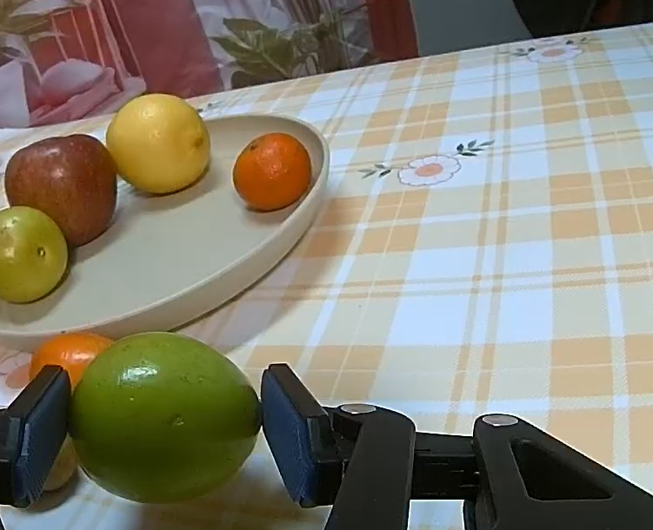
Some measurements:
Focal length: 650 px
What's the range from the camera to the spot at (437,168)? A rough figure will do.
32 cm

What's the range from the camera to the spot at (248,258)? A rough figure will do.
24 cm

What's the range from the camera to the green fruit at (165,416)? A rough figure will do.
13 cm

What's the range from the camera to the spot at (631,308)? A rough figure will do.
20 cm

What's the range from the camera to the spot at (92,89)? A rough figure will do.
79 cm

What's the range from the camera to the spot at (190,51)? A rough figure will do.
86 cm

